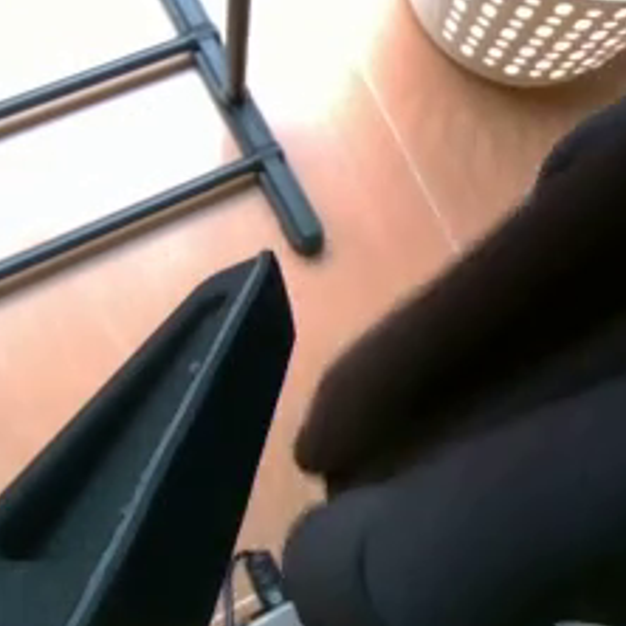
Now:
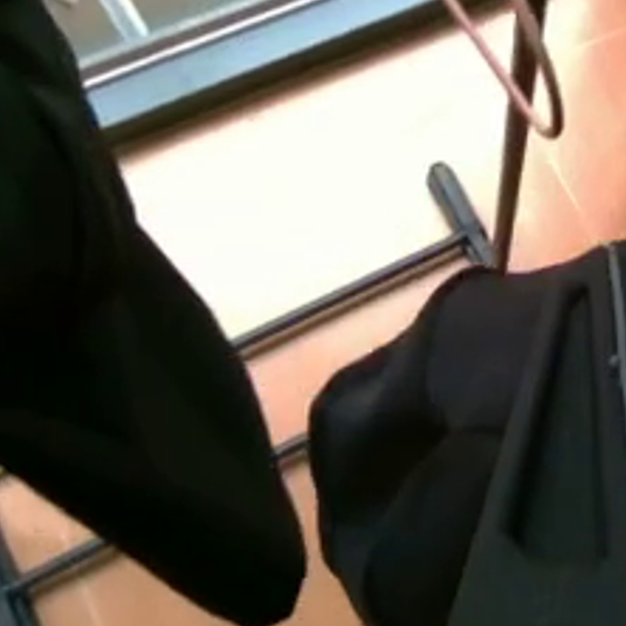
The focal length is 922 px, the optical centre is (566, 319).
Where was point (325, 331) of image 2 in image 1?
[14, 140]
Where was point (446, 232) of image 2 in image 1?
[171, 33]
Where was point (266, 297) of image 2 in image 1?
out of view
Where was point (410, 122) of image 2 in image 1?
out of view
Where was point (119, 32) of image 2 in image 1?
out of view
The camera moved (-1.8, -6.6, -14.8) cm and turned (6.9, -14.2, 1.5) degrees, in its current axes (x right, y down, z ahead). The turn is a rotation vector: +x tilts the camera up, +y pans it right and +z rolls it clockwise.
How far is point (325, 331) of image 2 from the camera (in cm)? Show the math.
Same point in image 1: (14, 140)
Lens distortion: too large to triangulate
Depth by eye: about 130.7 cm
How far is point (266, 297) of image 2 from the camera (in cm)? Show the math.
Same point in image 1: out of view, so can't triangulate
Depth by eye: about 131.3 cm
